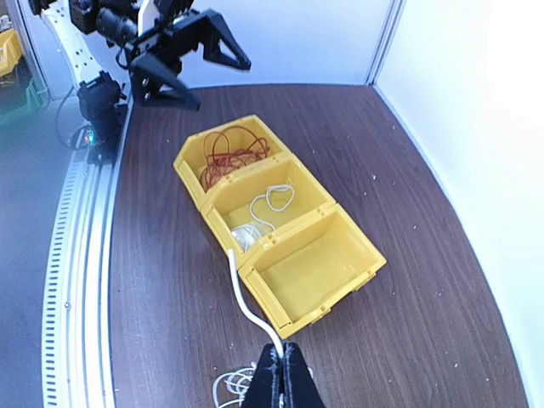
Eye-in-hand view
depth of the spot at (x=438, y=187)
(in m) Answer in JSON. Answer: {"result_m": 0.607}
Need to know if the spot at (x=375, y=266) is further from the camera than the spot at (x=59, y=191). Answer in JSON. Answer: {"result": false}
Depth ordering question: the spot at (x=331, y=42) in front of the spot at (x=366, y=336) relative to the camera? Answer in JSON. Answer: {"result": false}
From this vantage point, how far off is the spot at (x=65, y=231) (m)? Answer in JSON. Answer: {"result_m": 0.431}
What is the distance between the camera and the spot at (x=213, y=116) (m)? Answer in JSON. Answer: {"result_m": 0.649}
